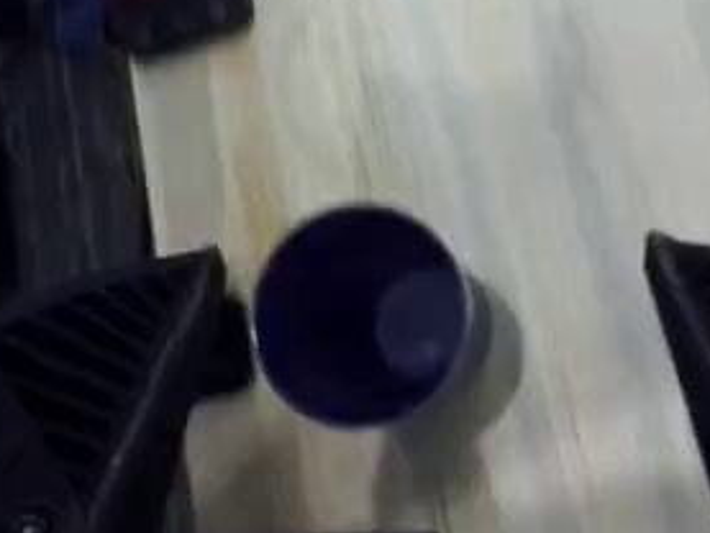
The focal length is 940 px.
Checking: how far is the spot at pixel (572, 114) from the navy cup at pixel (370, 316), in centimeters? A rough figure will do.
A straight line from the spot at pixel (572, 114) to the navy cup at pixel (370, 316) would be 13 cm long.

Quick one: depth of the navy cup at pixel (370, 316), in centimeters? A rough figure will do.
Seen from the camera, the navy cup at pixel (370, 316) lies at a depth of 41 cm.

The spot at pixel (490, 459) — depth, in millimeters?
The depth of the spot at pixel (490, 459) is 398 mm.

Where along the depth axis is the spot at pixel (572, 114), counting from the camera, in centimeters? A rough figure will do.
Looking through the camera, the spot at pixel (572, 114) is about 40 cm away.

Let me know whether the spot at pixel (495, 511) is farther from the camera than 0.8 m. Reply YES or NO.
NO

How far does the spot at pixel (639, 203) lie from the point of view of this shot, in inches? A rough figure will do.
The estimated depth of the spot at pixel (639, 203) from the camera is 15 in.

